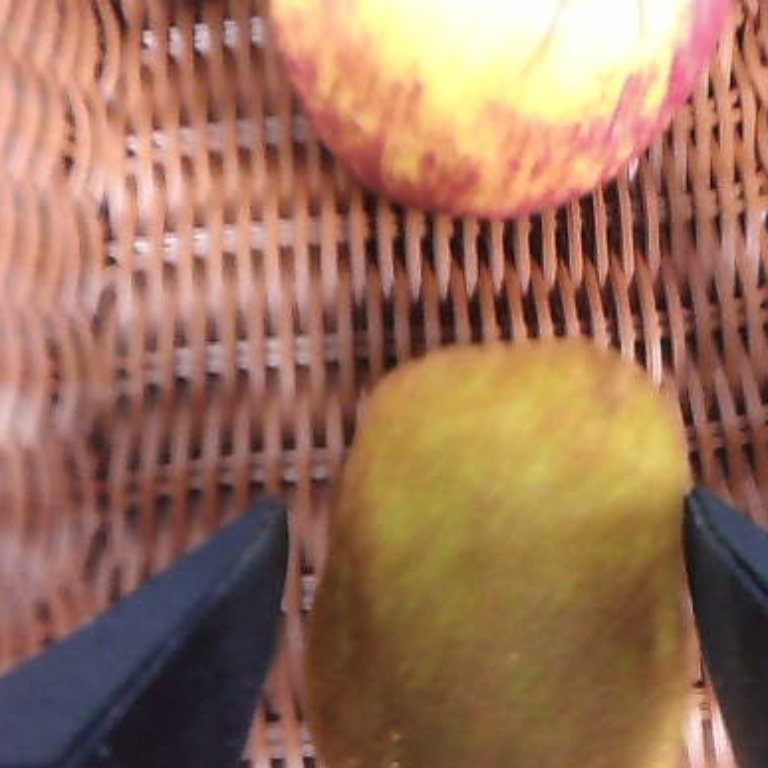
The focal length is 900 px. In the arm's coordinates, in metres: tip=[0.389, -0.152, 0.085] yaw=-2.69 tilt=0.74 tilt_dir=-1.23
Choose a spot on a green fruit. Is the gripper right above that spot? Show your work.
Green fruit: pixel (499, 628)
Where the gripper would land: (496, 519)
Offset right in the image ~ 0.000 m
Offset up in the image ~ -0.014 m
Image right, in the arm's axes = (cos(yaw), sin(yaw)) = (cos(-2.69), sin(-2.69)) = (-0.900, -0.436)
Image up, in the arm's axes = (-sin(yaw), cos(yaw)) = (0.436, -0.900)
Move = offset right * image right + offset up * image up = 0.000 * (-0.900, -0.436) + (-0.014) * (0.436, -0.900) = (-0.006, 0.013) m
Goal = tip + move = (0.389, -0.152) + (-0.006, 0.013) = (0.383, -0.139) m
Distance to move = sqrt((-0.006)**2 + 0.013**2) = 0.014 m
Lined up (within 0.02 m)? 0.014 < 0.02, so yes
